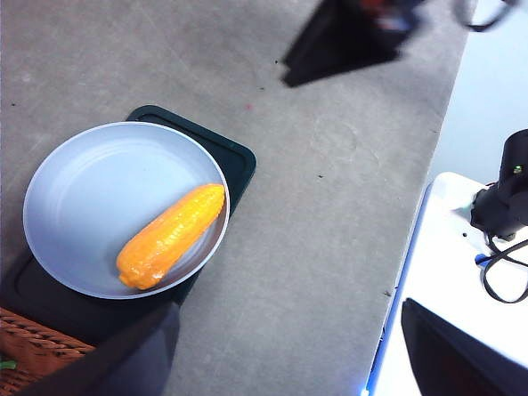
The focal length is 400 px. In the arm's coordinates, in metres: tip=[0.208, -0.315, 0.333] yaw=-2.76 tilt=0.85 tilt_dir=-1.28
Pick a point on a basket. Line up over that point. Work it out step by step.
Basket: pixel (40, 349)
Going straight down, the gripper lands at: (261, 393)
Offset right in the image ≈ -0.185 m
Offset up in the image ≈ 0.028 m
Image right, in the arm's axes = (cos(yaw), sin(yaw)) = (cos(-2.76), sin(-2.76)) = (-0.928, -0.372)
Image up, in the arm's axes = (-sin(yaw), cos(yaw)) = (0.372, -0.928)
Move = offset right × image right + offset up × image up = -0.185 × (-0.928, -0.372) + 0.028 × (0.372, -0.928) = (0.182, 0.043) m
Target = tip + move = (0.208, -0.315) + (0.182, 0.043) = (0.390, -0.272) m
Length of the move = √(0.182² + 0.043²) = 0.187 m
Already lined up (within 0.02 m)? 0.187 ≥ 0.02, so no
